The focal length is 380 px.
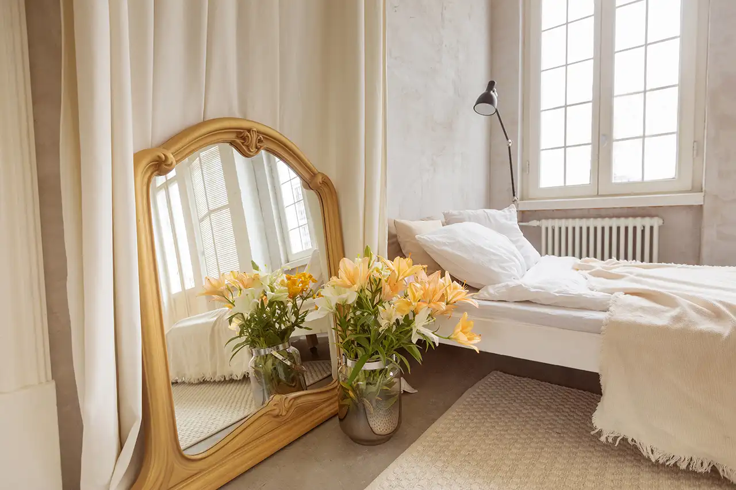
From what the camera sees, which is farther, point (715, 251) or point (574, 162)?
point (574, 162)

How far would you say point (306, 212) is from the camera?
4.67 feet

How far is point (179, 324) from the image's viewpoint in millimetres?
1024

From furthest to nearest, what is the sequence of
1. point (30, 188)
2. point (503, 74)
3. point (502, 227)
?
1. point (503, 74)
2. point (502, 227)
3. point (30, 188)

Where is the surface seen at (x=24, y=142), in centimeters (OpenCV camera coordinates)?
(-75, -23, 84)

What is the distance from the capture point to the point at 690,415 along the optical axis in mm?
1033

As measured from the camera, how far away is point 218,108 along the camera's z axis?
3.79ft

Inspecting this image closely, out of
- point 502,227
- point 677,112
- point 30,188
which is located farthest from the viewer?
point 677,112

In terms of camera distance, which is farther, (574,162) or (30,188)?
(574,162)

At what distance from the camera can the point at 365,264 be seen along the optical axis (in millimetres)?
1151

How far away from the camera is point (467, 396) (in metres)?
1.56

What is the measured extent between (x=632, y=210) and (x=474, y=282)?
1914 millimetres

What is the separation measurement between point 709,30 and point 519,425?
2762 mm

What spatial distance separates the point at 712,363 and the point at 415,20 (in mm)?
2092

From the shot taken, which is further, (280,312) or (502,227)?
(502,227)

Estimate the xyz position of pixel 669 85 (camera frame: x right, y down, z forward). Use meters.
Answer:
(2.09, -1.11, 2.67)

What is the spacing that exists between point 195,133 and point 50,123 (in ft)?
1.01

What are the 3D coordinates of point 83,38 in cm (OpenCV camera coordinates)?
(-57, -41, 77)

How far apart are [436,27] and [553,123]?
1.35 metres

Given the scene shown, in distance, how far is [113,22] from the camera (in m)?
0.82

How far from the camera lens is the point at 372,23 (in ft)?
5.05

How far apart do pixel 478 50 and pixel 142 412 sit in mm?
3148

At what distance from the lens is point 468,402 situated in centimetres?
151
